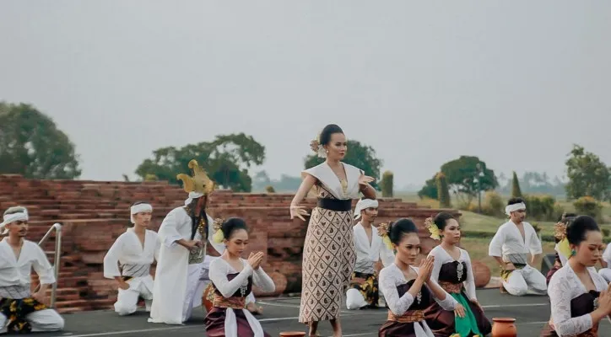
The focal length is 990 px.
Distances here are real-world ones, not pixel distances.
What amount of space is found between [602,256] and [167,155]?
89.5ft

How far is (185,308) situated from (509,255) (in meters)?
5.00

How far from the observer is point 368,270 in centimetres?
1206

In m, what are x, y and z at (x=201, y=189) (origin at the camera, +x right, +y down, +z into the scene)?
(-1.08, 0.21, 10.27)

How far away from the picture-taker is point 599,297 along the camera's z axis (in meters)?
5.38

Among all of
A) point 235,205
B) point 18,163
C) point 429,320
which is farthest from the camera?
point 18,163

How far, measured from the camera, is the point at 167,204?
17.3 metres

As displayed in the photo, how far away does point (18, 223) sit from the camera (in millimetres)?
9422

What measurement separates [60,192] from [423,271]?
38.1ft

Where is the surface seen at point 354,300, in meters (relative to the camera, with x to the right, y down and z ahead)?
(0.56, 1.54, 11.49)

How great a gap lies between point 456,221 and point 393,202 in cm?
1021

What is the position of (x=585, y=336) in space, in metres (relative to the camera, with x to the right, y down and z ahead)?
(1.55, 0.94, 5.49)

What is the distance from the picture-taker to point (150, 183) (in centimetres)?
1912

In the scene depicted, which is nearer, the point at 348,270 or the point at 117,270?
the point at 348,270

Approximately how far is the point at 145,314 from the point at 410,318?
5.19 m

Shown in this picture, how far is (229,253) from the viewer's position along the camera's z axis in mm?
7066

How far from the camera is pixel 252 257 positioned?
22.3 ft

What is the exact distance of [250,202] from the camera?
61.7 feet

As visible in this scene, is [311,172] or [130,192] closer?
[311,172]

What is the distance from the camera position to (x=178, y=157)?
3669 cm

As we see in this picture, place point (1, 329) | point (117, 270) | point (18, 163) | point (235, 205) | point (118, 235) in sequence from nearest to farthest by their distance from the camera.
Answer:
point (1, 329)
point (117, 270)
point (118, 235)
point (235, 205)
point (18, 163)

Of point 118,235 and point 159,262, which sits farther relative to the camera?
point 118,235

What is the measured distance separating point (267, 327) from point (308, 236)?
6.04 ft
